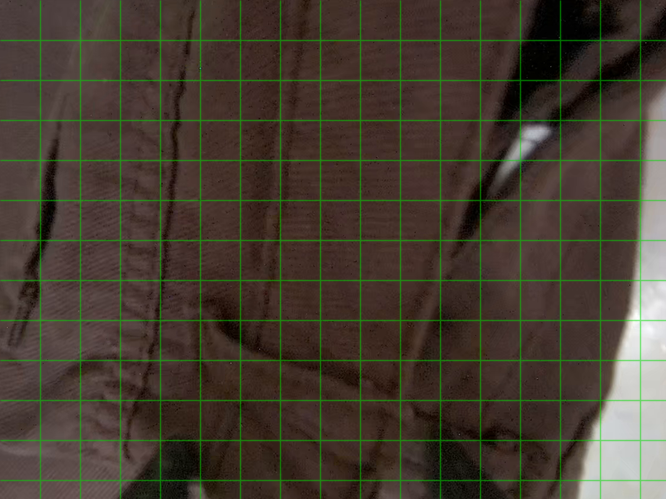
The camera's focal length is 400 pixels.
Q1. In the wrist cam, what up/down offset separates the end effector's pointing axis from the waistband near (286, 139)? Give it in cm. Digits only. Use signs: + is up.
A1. +7.1

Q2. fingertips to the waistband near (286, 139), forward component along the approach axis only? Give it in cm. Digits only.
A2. 1.2

